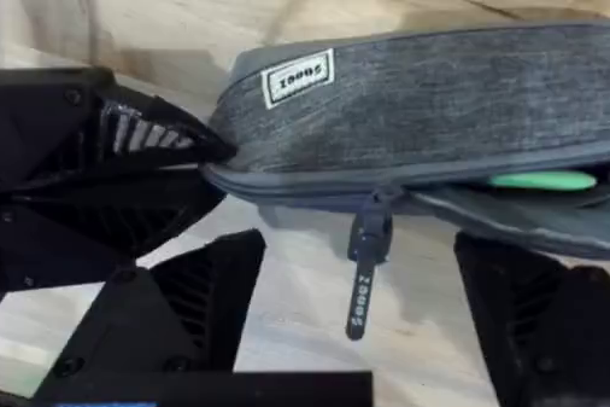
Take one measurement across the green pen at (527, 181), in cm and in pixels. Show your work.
Actual size ≈ 5.4 cm
Edges: (487, 181), (596, 181)
Size in the image = 596 - 487 = 109 px
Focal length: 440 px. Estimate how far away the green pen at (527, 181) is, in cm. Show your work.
Depth = focal length · actual size / size in the image = 440 · 5.4 / 109 = 21.8 cm
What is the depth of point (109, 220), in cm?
19.0
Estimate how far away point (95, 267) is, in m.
0.189
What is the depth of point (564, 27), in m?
0.198
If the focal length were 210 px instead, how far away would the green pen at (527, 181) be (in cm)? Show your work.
Depth = focal length · actual size / size in the image = 210 · 5.4 / 109 = 10.4 cm
